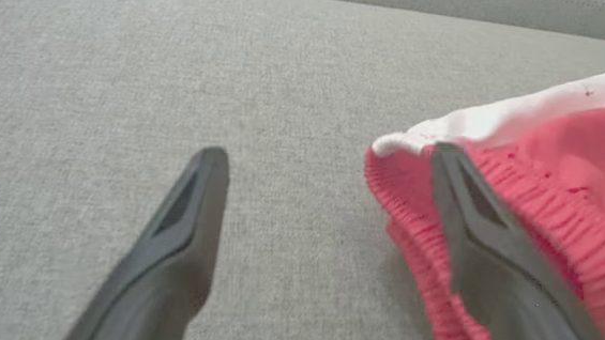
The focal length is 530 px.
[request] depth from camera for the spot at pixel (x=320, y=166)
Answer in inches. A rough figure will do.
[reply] 9 inches
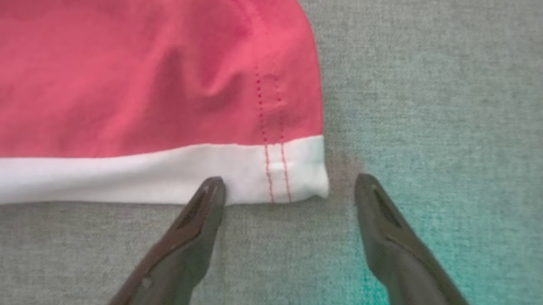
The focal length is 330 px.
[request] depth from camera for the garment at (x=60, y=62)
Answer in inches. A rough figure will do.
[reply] 4 inches
